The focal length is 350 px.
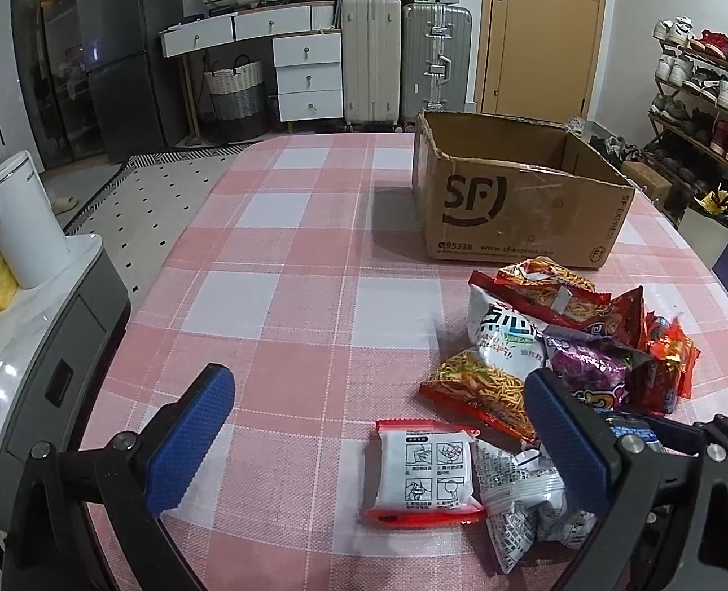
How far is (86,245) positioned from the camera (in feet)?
1.990

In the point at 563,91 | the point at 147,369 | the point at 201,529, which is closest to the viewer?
the point at 201,529

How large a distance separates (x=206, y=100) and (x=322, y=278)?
254.0 centimetres

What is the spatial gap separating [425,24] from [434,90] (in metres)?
0.471

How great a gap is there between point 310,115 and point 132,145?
1.477m

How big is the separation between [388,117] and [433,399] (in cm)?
226.4

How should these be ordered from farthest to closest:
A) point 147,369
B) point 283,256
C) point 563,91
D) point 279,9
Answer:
point 563,91, point 279,9, point 283,256, point 147,369

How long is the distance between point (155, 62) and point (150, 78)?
11.8cm

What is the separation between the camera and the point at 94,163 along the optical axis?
2.332 meters

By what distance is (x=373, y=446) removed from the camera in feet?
0.805

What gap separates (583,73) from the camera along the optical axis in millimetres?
2378

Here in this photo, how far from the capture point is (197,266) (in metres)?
0.410

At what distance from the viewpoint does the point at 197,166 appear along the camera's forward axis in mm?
2074

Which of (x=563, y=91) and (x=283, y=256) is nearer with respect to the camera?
(x=283, y=256)

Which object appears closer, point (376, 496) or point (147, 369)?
point (376, 496)

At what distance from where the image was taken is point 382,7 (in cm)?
159.1

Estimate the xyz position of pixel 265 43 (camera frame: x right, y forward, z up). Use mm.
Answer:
(-692, 1824, 1678)

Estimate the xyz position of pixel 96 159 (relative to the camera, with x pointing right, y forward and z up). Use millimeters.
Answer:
(-2474, 2301, 1174)

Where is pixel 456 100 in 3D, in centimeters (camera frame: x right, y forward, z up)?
(62.2, 203.1, 131.2)

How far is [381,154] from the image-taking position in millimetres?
631

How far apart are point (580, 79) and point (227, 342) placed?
3749 mm

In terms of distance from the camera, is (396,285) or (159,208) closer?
(396,285)

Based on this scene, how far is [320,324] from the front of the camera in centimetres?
33.6
